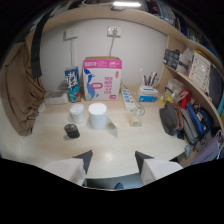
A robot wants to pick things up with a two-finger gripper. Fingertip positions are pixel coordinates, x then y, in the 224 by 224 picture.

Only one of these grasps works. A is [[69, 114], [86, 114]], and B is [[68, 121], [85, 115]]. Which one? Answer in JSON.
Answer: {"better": "A", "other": "slips"}

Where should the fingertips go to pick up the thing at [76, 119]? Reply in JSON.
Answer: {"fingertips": [[69, 114], [86, 110]]}

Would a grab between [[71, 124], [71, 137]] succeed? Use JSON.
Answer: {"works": true}

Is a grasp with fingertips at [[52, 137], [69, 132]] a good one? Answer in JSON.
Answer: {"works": false, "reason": "finger_hits_object"}

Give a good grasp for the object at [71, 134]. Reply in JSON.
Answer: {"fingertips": [[62, 133], [80, 128]]}

